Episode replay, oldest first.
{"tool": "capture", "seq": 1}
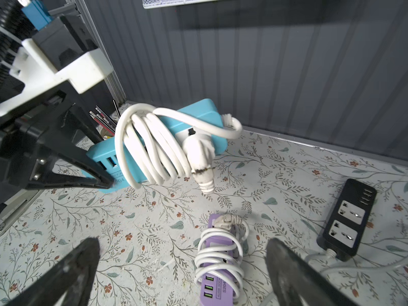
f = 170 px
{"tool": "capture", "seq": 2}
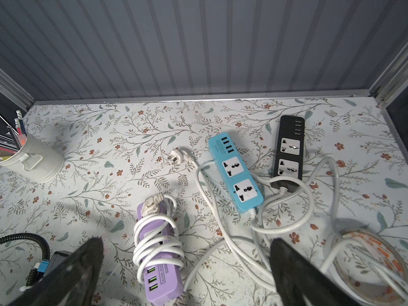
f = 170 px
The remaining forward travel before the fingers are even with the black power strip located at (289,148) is 25.8 centimetres.
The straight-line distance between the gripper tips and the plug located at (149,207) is 23.7 centimetres.
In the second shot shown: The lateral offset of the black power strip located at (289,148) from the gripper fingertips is 20.8 centimetres right.
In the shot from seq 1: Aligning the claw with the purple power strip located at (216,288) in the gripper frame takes 5.0 centimetres right and 21.0 centimetres down.
